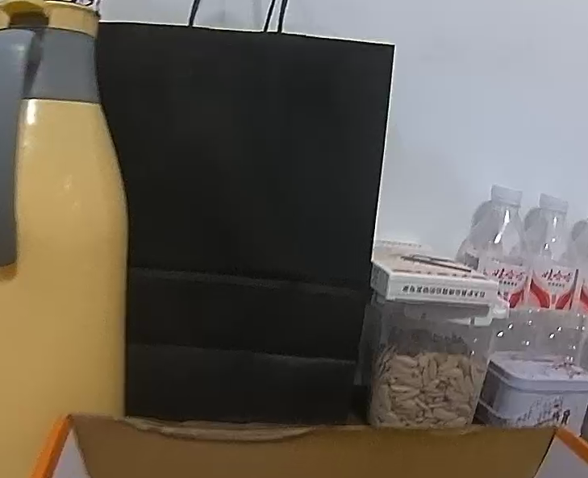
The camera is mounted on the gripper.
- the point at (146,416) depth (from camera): 48 cm
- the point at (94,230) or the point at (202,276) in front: The point at (94,230)
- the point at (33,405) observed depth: 32 cm
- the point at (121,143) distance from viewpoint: 47 cm
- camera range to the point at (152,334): 48 cm
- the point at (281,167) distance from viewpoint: 48 cm
